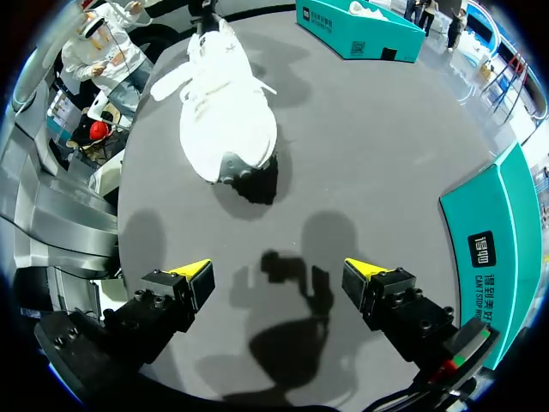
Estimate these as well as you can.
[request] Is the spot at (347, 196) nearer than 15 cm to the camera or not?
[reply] no
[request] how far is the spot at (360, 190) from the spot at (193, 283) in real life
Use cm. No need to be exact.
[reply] 24 cm
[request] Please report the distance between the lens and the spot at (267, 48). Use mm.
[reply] 398 mm
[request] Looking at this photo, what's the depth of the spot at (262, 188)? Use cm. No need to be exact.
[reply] 26 cm
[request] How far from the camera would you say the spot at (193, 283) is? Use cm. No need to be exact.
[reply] 8 cm
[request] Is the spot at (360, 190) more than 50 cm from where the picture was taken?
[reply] no
